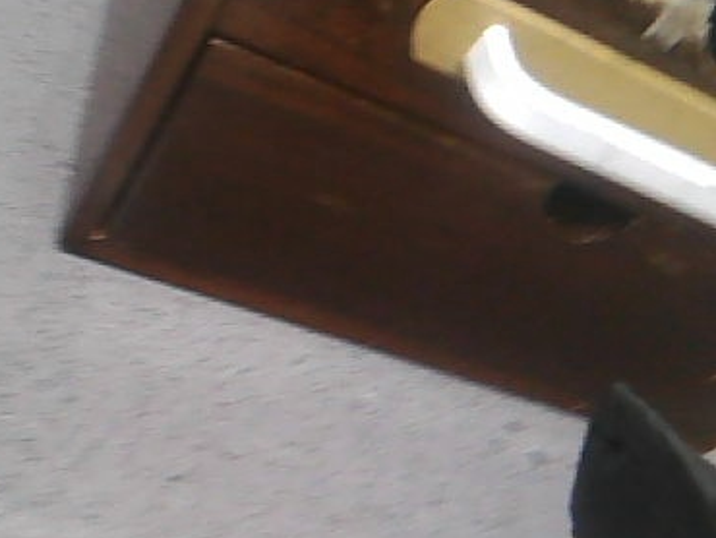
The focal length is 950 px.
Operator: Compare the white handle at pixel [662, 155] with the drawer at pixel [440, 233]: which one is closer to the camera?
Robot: The white handle is nearer the lens.
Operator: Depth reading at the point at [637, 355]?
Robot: I'd estimate 42.8 centimetres.
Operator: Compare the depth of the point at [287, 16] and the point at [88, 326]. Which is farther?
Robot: Probably the point at [88, 326].
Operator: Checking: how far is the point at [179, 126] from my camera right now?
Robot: About 32.3 centimetres from the camera.
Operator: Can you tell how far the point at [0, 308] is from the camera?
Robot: The depth is 33.3 centimetres.
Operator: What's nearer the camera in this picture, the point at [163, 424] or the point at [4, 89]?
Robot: It looks like the point at [163, 424] is nearer.
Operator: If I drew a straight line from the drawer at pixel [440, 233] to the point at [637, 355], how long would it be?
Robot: Looks like 12.0 centimetres.
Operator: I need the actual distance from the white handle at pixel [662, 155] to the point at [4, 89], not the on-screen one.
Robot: Best guess: 26.8 centimetres.
